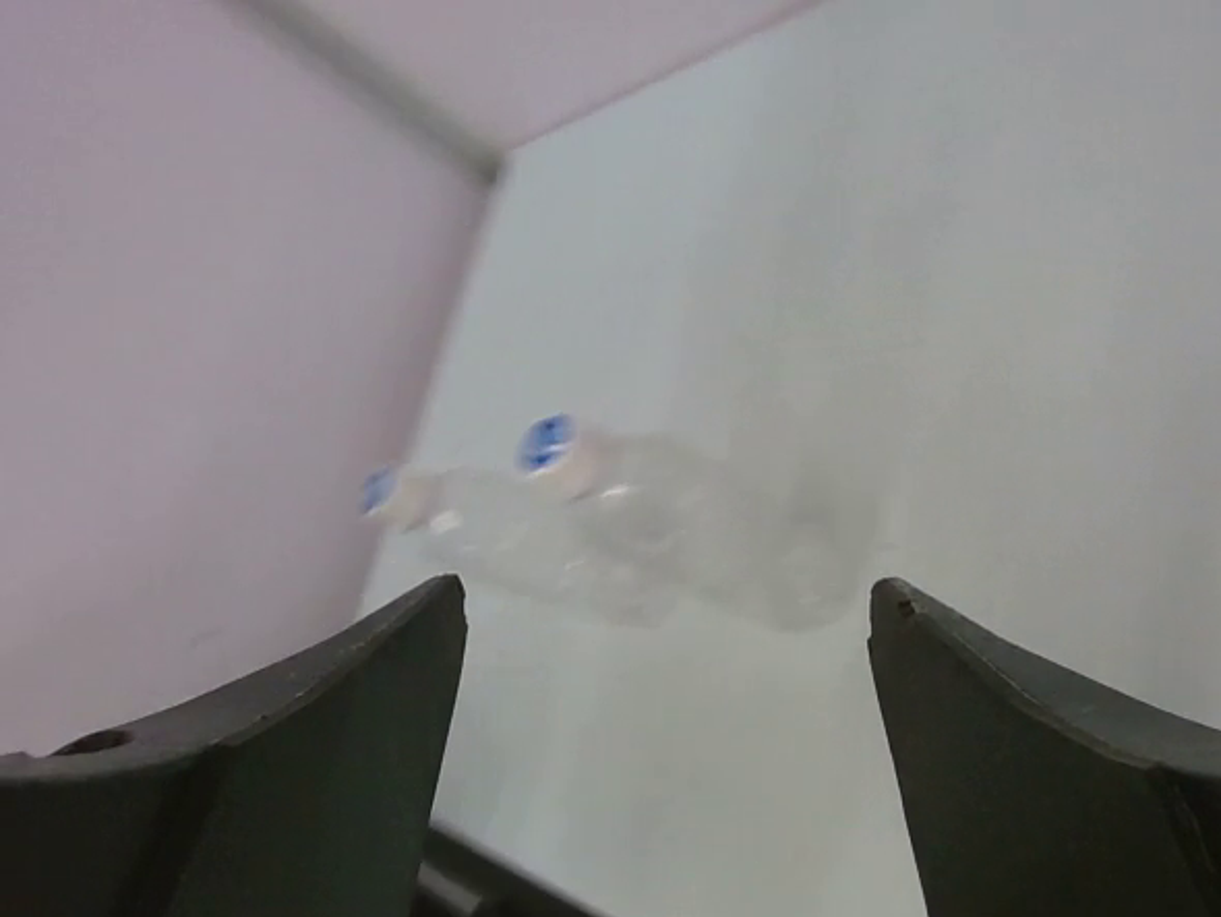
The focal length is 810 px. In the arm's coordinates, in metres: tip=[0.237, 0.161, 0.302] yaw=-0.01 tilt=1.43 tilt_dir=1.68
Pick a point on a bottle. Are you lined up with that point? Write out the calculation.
Bottle: at (650, 501)
Where the gripper would land, going straight down: (1125, 783)
Gap right in the image ≈ -0.116 m
Gap up in the image ≈ 0.110 m
Image right, in the arm's axes = (cos(yaw), sin(yaw)) = (cos(-0.01), sin(-0.01)) = (1.000, -0.010)
Image up, in the arm's axes = (-sin(yaw), cos(yaw)) = (0.010, 1.000)
Move = gap right * image right + gap up * image up = -0.116 * (1.000, -0.010) + 0.110 * (0.010, 1.000) = (-0.115, 0.111) m
New position = tip + move = (0.237, 0.161) + (-0.115, 0.111) = (0.122, 0.272) m
Length of the move = sqrt((-0.115)^2 + 0.111^2) = 0.160 m
Lined up (within 0.02 m)? 0.160 >= 0.02, so no
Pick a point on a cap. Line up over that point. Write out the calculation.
Cap: at (559, 456)
Where the gripper would land, going straight down: (1125, 783)
Gap right in the image ≈ -0.121 m
Gap up in the image ≈ 0.113 m
Image right, in the arm's axes = (cos(yaw), sin(yaw)) = (cos(-0.01), sin(-0.01)) = (1.000, -0.010)
Image up, in the arm's axes = (-sin(yaw), cos(yaw)) = (0.010, 1.000)
Move = gap right * image right + gap up * image up = -0.121 * (1.000, -0.010) + 0.113 * (0.010, 1.000) = (-0.120, 0.114) m
New position = tip + move = (0.237, 0.161) + (-0.120, 0.114) = (0.117, 0.275) m
Length of the move = sqrt((-0.120)^2 + 0.114^2) = 0.166 m
Lined up already (within 0.02 m)? 0.166 >= 0.02, so no
